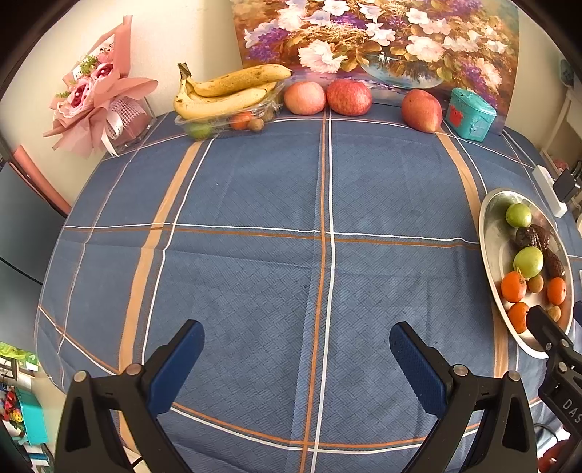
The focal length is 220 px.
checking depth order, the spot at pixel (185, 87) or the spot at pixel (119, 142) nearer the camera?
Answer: the spot at pixel (185, 87)
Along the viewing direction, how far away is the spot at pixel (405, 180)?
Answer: 0.242 metres
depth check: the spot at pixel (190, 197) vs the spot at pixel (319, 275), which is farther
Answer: the spot at pixel (190, 197)
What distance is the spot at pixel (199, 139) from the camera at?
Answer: 0.328 metres
